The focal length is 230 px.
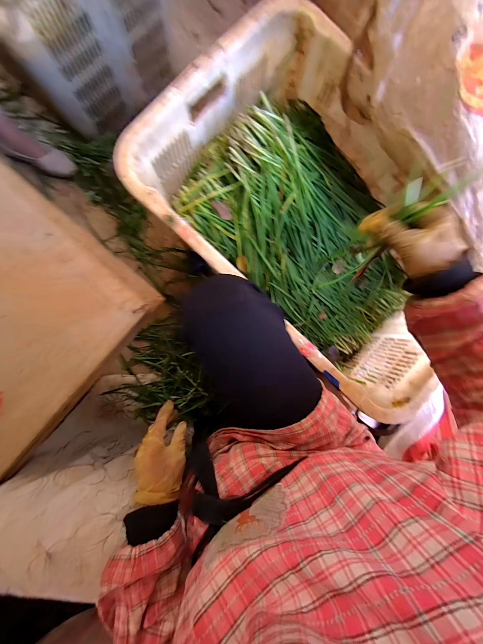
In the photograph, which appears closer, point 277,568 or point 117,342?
point 277,568

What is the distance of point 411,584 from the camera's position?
0.14 metres

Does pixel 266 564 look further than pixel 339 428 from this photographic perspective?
No

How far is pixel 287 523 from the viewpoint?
8.65 inches

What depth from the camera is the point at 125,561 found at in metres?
0.27

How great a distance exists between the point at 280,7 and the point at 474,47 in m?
0.33

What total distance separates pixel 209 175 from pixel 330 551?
59.4cm

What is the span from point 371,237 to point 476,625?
1.104 ft

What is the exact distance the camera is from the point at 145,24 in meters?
0.59

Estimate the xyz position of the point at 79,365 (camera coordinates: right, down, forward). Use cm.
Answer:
(-23.0, 6.3, 33.2)

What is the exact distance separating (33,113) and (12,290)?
81.2 cm

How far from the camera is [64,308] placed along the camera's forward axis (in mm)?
346

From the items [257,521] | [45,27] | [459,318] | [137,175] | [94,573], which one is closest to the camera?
[257,521]

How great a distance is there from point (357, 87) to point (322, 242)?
0.908ft

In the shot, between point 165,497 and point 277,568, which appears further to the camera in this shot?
point 165,497

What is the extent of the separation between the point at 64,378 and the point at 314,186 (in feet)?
1.89

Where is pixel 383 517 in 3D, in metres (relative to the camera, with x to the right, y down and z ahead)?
(0.115, 0.157, 0.177)

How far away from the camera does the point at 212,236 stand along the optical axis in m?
0.52

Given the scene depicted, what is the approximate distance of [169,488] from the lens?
12.72 inches

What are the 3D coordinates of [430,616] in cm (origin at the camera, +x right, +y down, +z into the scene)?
(10.7, 16.6, 12.2)

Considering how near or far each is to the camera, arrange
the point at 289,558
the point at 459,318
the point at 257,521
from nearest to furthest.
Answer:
the point at 289,558, the point at 257,521, the point at 459,318

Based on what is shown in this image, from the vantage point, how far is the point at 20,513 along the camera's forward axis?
0.979 feet

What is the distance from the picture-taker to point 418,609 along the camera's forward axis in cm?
12.6
